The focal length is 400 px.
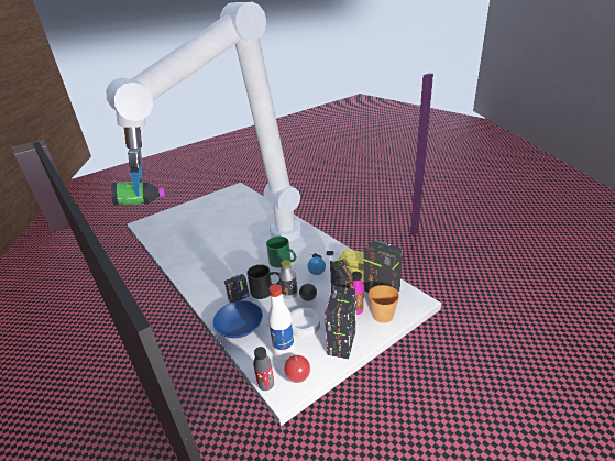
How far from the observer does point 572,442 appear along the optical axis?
1.758 metres

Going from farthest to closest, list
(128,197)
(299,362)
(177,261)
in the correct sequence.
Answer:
(177,261) → (128,197) → (299,362)

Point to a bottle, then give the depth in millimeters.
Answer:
(359,292), 1175 millimeters

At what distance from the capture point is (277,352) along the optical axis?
3.545ft

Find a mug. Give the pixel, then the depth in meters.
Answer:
[261,284], 1.277 meters

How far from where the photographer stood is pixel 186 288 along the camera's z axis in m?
1.379

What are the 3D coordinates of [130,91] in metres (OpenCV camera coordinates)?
(-0.468, -0.366, 1.046)

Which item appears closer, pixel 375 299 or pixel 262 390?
pixel 262 390

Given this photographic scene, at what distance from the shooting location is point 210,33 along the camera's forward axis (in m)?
1.130

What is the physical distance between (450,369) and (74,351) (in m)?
2.166

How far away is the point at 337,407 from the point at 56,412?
4.743 ft

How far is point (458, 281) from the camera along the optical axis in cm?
269.2

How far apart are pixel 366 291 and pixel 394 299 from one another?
12.7 cm

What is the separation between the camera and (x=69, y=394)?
210.8cm

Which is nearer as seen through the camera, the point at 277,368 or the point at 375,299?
the point at 277,368

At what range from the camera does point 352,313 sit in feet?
3.499

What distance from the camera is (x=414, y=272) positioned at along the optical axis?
110.20 inches

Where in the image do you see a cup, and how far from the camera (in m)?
[383, 297], 1.218 m

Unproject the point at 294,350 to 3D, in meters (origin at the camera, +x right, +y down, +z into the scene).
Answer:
(-0.036, 0.331, 1.103)

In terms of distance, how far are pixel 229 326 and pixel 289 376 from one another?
0.965ft
